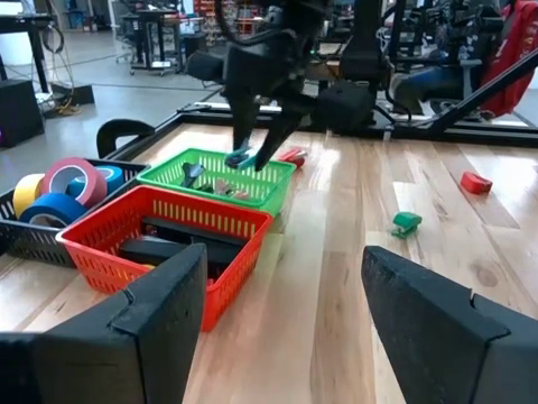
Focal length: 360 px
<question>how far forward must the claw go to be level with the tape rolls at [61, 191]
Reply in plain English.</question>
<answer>Moving straight along its axis, the tool tip reaches the level of the tape rolls at [61, 191] after 26.1 cm.</answer>
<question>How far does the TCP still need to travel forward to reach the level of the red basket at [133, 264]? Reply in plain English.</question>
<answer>In the gripper's forward direction, the gap from the tips to the red basket at [133, 264] measures 13.9 cm.</answer>
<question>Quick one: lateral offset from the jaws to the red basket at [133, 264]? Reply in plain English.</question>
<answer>Lining my fingers up with the red basket at [133, 264] takes a sideways move of 9.9 cm left.</answer>
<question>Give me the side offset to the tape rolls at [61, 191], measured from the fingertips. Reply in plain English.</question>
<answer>Measured left/right from the fingertips, the tape rolls at [61, 191] sit 21.2 cm left.</answer>
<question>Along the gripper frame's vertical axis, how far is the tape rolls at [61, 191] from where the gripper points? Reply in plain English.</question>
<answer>The gripper's vertical error to the tape rolls at [61, 191], expressed in its own frame, is 5.9 cm down.</answer>
